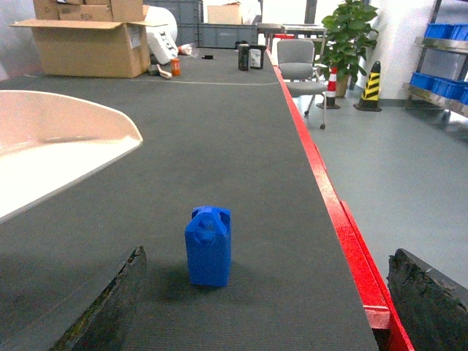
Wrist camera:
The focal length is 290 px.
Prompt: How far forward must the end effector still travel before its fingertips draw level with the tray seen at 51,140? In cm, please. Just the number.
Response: 25

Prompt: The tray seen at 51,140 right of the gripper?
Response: no

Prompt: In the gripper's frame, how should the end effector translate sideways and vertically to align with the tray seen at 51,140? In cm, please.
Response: left: 25; down: 7

